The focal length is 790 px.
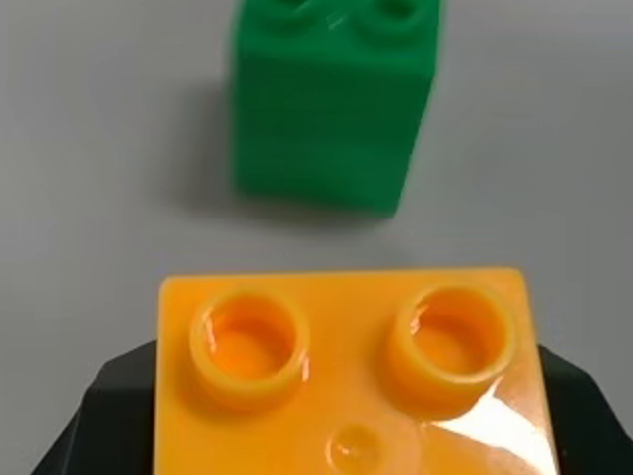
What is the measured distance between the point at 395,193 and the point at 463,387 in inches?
3.11

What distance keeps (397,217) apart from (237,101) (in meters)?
0.04

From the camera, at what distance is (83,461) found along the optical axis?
0.07 meters

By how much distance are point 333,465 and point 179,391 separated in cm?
1.5

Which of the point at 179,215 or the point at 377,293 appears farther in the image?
the point at 179,215

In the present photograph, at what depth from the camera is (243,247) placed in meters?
0.14

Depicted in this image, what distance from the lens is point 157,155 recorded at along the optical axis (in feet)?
0.51

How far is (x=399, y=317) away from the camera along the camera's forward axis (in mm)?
73

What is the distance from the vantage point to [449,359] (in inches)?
2.95

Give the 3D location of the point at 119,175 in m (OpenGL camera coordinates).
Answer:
(-0.038, 0.012, -0.152)

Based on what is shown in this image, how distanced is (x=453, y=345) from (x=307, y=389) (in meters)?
0.01

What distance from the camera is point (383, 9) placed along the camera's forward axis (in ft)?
0.43

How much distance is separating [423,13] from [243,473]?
0.09m

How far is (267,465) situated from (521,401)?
2.4cm

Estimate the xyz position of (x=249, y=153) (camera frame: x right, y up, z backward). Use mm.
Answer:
(-12, 15, -142)

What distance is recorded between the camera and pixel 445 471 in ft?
0.22

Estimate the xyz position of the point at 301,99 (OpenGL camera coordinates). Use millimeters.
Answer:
(-3, 22, -132)

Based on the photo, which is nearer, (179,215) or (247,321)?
(247,321)

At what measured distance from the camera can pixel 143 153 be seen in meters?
0.16

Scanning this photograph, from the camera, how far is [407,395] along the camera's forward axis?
71 mm
